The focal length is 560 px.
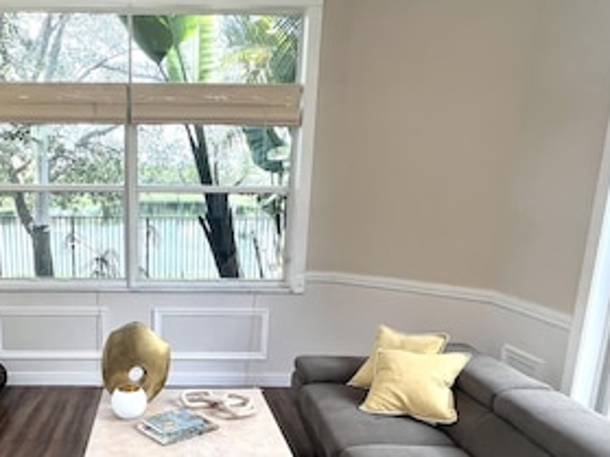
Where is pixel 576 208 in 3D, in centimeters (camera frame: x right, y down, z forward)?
(119, -5, 308)

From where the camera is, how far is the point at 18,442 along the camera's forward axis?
2.72 metres

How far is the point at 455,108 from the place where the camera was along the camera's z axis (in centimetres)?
375

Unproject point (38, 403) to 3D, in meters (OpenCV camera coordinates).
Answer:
(-1.76, 1.15, 3.30)

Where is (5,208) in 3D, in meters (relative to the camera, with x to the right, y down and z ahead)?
(-2.11, -0.16, 3.64)

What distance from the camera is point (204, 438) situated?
6.98ft

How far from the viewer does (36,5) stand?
357 centimetres

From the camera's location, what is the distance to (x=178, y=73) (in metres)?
3.87

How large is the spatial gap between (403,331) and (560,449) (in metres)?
1.82

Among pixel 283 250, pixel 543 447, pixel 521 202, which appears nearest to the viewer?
pixel 543 447

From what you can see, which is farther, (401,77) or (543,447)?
(401,77)

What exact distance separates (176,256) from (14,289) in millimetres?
1182

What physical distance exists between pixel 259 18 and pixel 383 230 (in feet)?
5.34

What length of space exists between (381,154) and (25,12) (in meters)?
2.51

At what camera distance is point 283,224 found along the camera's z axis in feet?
13.6

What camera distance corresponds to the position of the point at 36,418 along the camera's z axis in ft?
10.0

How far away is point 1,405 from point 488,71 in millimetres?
3553

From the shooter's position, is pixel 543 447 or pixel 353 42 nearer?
pixel 543 447

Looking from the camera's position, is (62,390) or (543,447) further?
(62,390)

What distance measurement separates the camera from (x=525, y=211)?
134 inches

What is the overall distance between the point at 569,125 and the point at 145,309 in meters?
2.61

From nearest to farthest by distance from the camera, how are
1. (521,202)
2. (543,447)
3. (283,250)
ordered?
(543,447)
(521,202)
(283,250)

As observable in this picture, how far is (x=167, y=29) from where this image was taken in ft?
12.6
